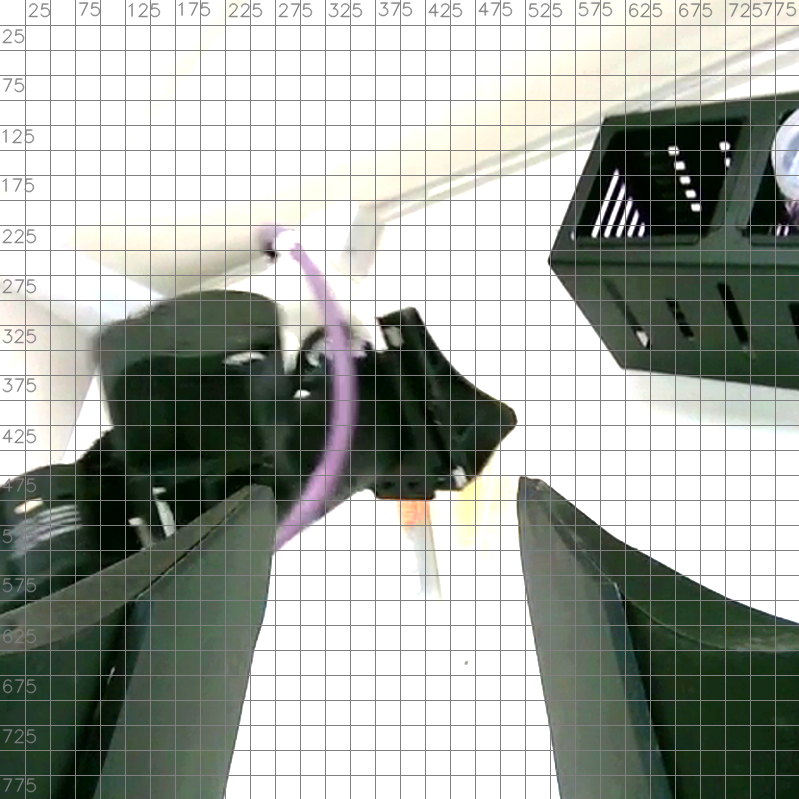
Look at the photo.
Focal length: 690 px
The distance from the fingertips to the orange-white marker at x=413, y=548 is 14.1 in.
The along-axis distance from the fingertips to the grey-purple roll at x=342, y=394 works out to 4.6 in.
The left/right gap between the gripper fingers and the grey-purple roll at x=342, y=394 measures 1.1 in left.
